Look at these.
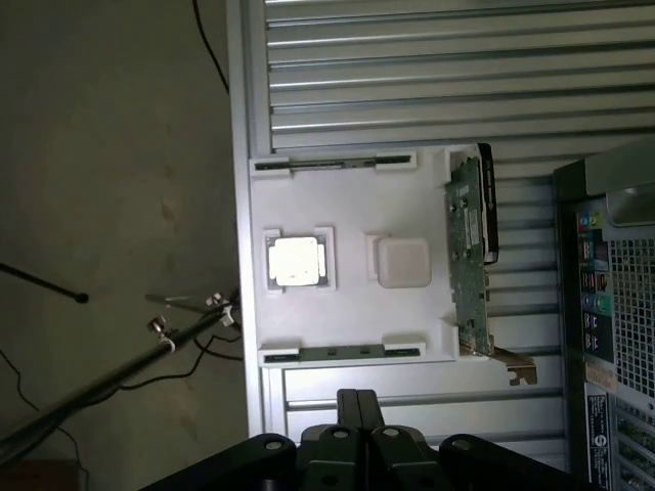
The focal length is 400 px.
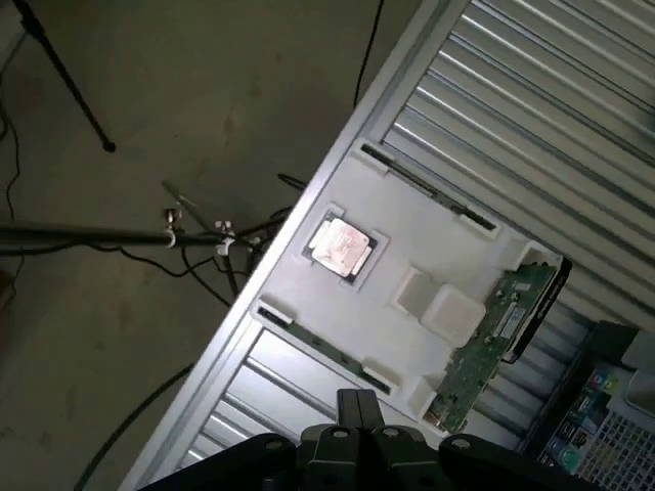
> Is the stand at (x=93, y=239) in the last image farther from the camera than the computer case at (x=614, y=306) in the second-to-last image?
Yep
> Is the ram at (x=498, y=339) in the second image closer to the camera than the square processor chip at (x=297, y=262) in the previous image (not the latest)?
Yep
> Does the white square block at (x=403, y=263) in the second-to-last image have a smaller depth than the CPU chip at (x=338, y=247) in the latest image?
Yep
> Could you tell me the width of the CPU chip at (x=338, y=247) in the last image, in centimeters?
5.2
